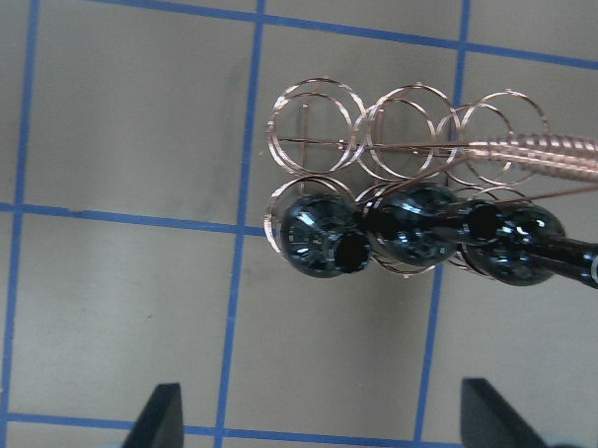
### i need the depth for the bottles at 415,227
35.6 cm

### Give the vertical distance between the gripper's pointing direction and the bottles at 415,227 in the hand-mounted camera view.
3.6 cm up

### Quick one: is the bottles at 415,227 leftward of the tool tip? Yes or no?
no

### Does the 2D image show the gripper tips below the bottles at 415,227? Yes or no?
yes

